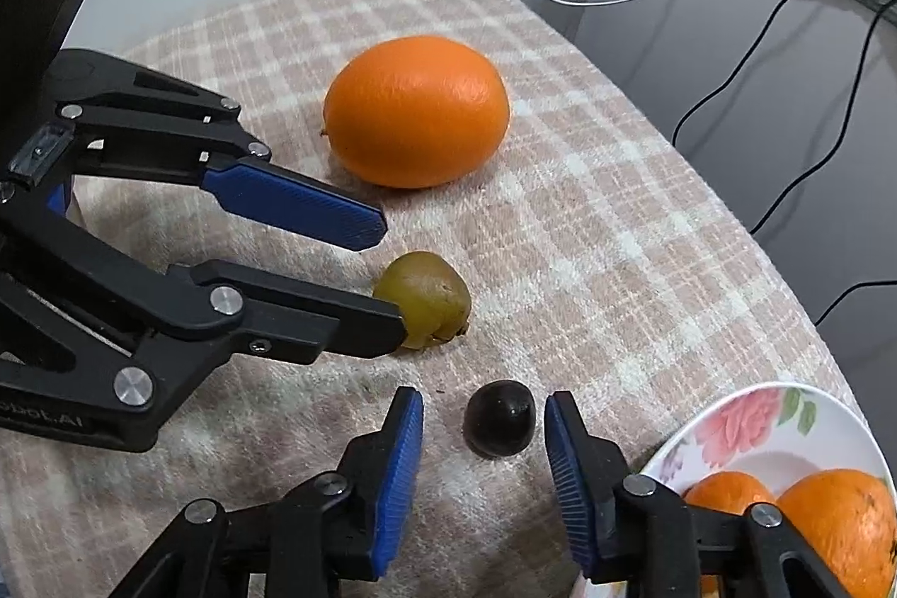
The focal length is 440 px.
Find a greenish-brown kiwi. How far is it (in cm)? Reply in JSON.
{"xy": [425, 300], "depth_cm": 13.7}
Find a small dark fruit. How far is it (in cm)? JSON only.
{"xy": [499, 416], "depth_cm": 12.9}
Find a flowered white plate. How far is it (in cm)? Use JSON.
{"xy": [752, 419], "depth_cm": 13.1}
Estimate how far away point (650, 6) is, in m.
0.367
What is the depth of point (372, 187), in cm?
18.6
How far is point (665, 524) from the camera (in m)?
0.066
